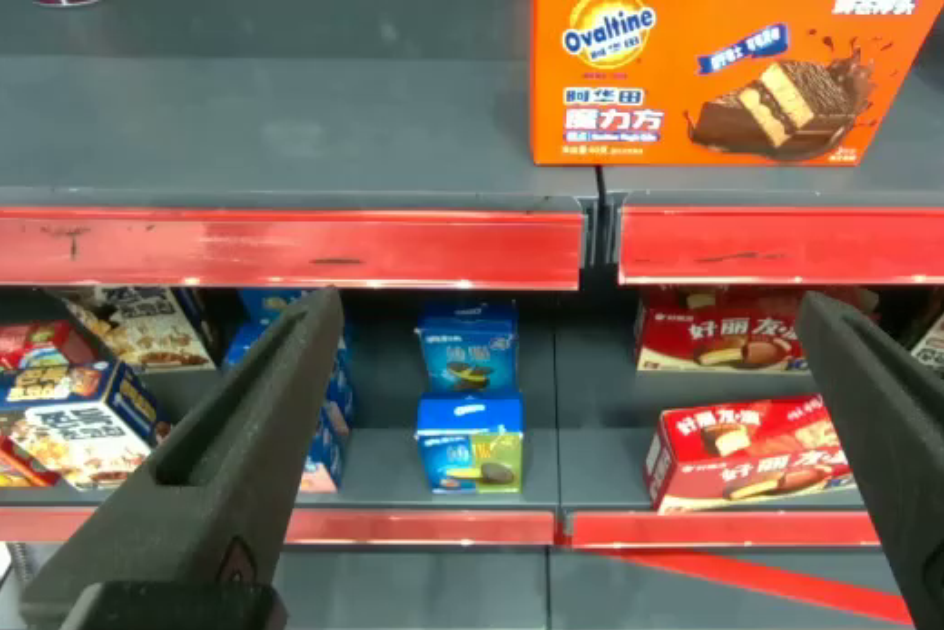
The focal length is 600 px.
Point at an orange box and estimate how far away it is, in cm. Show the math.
Location: (708, 82)
Opposite edges: (532, 82), (901, 82)
Size in the image = 901 − 532 = 369 px
Physical size ≈ 17.4 cm
Distance from the camera = focal length × physical size / size in the image = 600 × 17.4 / 369 = 28.3 cm
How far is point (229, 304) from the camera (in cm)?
70.5
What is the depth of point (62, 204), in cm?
29.9
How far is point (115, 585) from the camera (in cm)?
6.1
